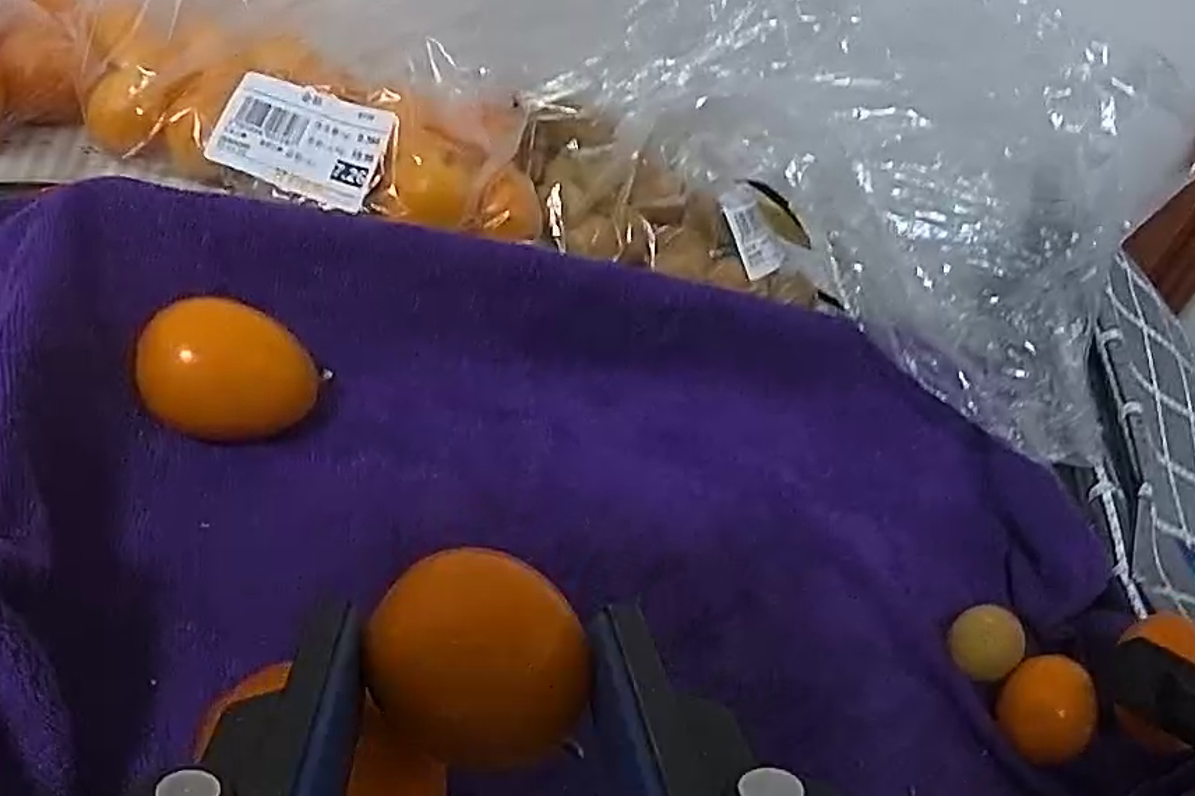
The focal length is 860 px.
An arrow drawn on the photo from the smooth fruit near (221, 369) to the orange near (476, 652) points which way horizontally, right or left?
Right
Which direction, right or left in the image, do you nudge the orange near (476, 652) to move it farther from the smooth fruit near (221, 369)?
Right
